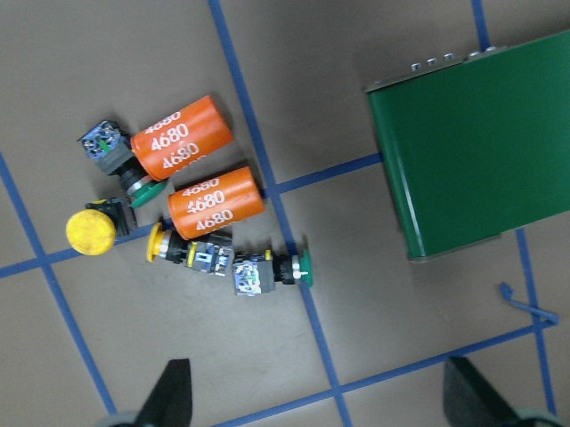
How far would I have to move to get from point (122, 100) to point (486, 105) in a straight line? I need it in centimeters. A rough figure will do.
33 cm
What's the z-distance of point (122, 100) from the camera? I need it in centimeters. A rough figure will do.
39 cm
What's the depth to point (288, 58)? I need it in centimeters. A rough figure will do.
39 cm
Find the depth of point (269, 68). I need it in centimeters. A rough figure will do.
39 cm
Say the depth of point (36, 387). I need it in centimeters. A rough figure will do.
44 cm
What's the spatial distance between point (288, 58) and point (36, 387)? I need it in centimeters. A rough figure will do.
43 cm
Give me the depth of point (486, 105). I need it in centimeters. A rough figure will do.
34 cm
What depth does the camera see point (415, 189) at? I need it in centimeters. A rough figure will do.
35 cm
